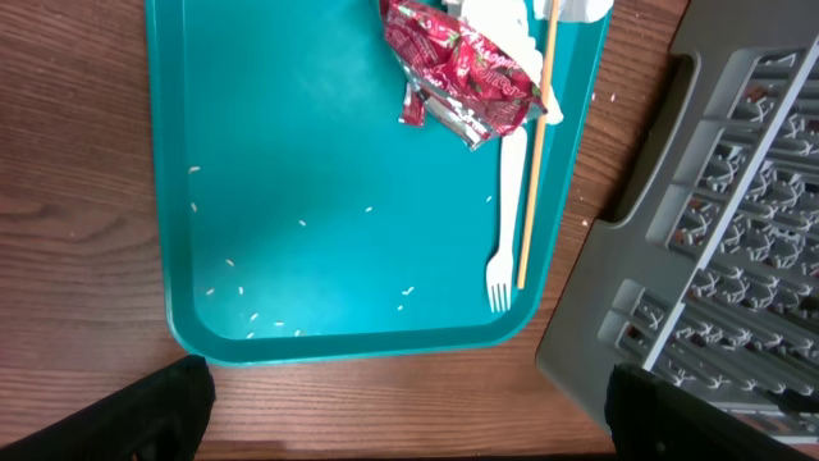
**Question:** Are the fingers to the left of the fork @ (509,155)? Answer yes or no.
**Answer:** Yes

**Question:** To keep away from the teal tray @ (277,76), should the gripper head left or head right?
**Answer:** Right

**Question:** For reaching the fork @ (509,155), does the teal tray @ (277,76) go up or down in the picture?
**Answer:** Down

